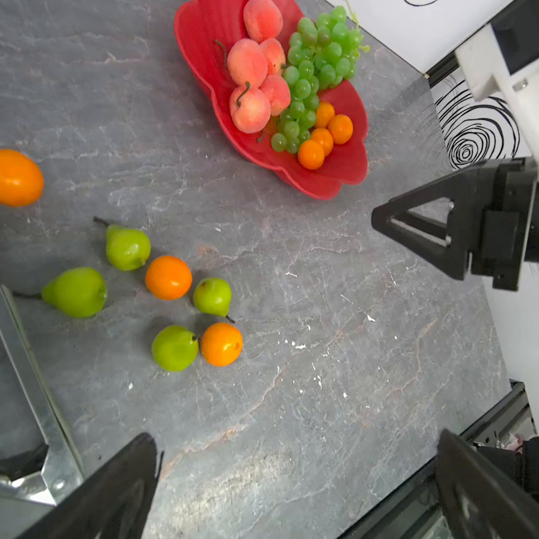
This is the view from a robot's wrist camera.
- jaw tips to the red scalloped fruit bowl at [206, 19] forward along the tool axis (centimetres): 31.3
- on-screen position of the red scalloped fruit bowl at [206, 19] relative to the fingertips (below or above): above
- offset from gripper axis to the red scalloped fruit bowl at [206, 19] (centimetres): left by 9.0, then up by 16.3
